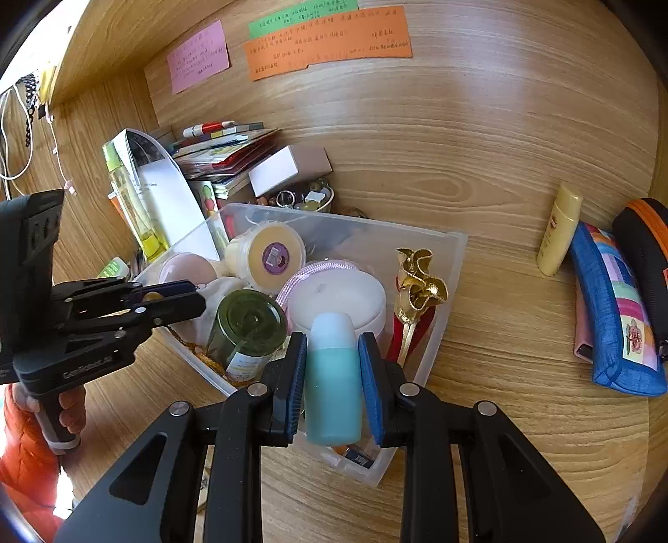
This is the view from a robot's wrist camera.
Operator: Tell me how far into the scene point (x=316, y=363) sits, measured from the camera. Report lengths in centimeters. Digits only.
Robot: 10.7
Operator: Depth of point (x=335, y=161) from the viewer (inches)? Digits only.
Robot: 12.0
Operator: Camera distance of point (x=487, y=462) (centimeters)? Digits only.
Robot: 4.3
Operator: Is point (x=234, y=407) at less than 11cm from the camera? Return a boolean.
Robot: true
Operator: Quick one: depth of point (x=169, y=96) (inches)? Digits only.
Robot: 12.3
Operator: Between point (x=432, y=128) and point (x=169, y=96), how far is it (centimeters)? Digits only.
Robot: 44.2
